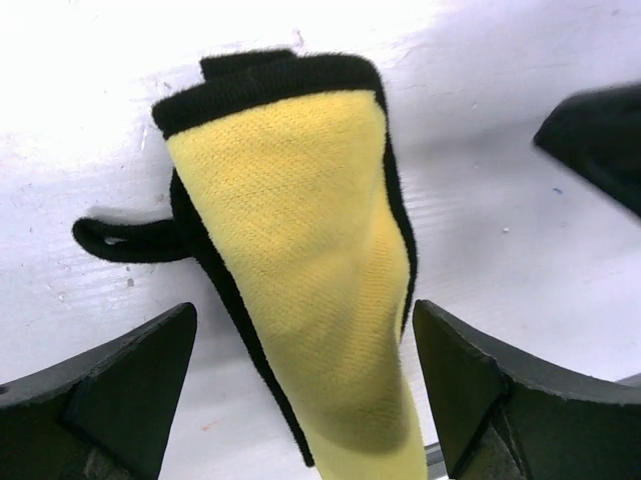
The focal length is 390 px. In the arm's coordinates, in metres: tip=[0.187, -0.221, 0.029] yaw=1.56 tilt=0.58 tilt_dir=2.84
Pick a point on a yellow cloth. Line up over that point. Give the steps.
Yellow cloth: pixel (283, 179)
Going straight down, the gripper lands at: (305, 307)
Error right in the picture ≈ -0.010 m
Error up in the picture ≈ 0.051 m
Picture right, in the arm's axes = (cos(yaw), sin(yaw)) = (cos(1.56), sin(1.56)) = (0.011, 1.000)
Picture up, in the arm's axes = (-sin(yaw), cos(yaw)) = (-1.000, 0.011)
Move = error right * picture right + error up * picture up = -0.010 * (0.011, 1.000) + 0.051 * (-1.000, 0.011) = (-0.051, -0.009) m
Goal = tip + move = (0.187, -0.221) + (-0.051, -0.009) = (0.136, -0.230) m
Distance to move = sqrt((-0.051)^2 + (-0.009)^2) = 0.052 m
Lined up already (within 0.02 m)? 0.052 >= 0.02, so no
